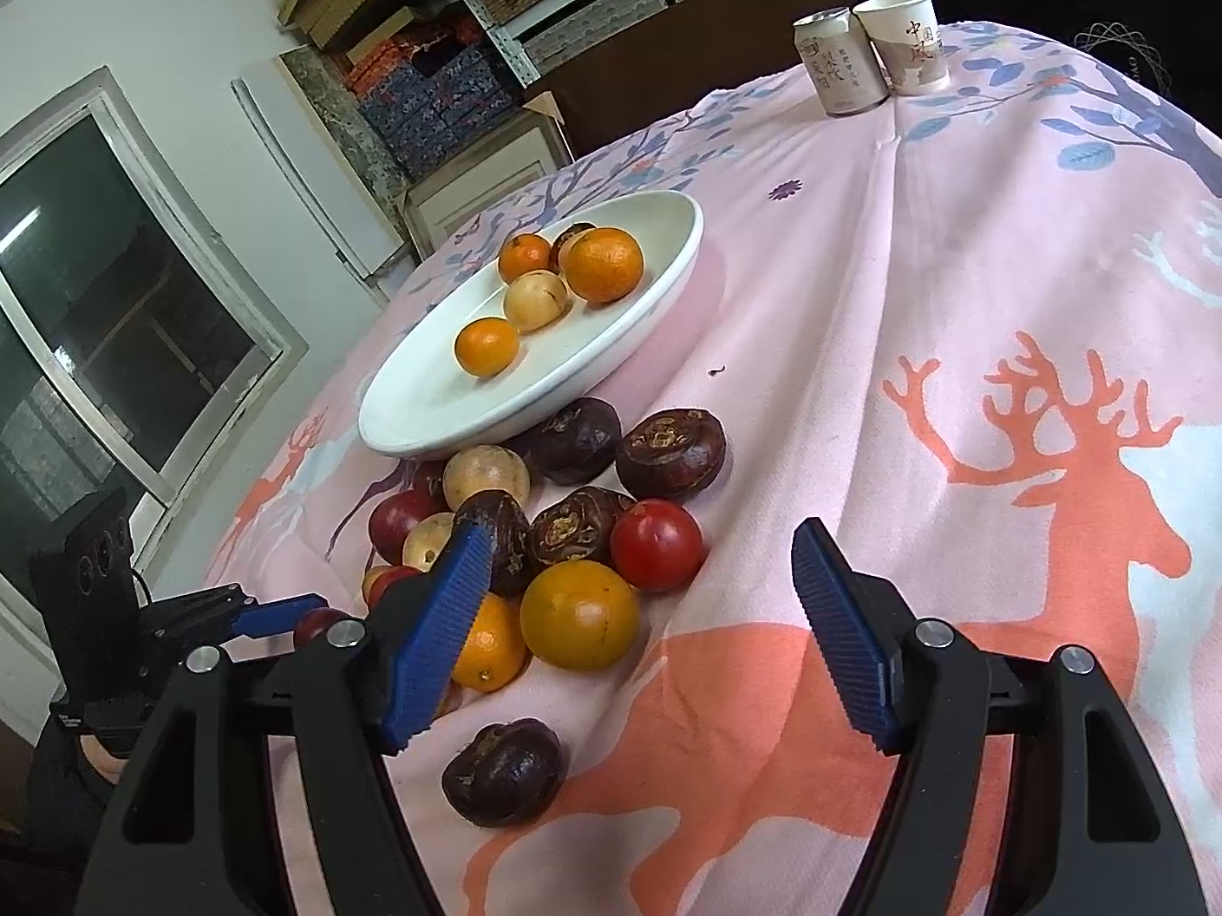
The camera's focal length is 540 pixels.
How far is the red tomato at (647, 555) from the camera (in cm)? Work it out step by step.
Physical span ≈ 2.9 cm
Edge pixels: (625, 578), (689, 514)
Span in the image = √((689 − 625)² + (578 − 514)²) = 91 px
Depth = focal length × physical span / span in the image = 540 × 2.9 / 91 = 17.2 cm
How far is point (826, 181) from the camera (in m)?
0.32
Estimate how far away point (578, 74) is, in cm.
116.1
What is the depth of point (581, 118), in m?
1.23
